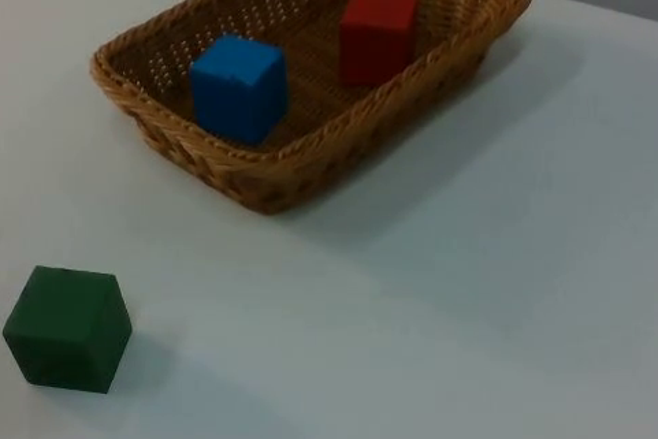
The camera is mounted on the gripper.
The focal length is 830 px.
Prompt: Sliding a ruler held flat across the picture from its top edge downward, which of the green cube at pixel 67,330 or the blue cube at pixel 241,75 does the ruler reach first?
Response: the blue cube

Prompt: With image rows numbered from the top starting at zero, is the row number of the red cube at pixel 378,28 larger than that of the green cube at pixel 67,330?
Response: no

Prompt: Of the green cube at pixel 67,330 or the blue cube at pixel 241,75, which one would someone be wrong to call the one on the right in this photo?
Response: the green cube

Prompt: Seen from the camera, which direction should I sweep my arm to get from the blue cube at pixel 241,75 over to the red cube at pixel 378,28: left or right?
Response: right

